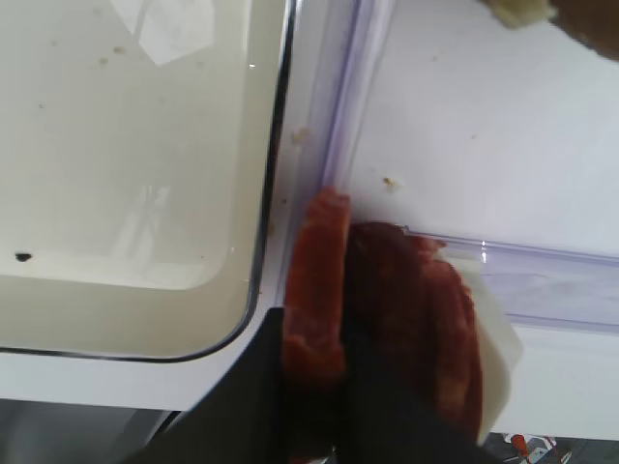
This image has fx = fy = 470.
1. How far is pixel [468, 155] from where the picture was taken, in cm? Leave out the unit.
14.9
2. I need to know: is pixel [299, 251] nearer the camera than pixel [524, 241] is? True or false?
true
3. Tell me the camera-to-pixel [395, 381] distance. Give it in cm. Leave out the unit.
8.4
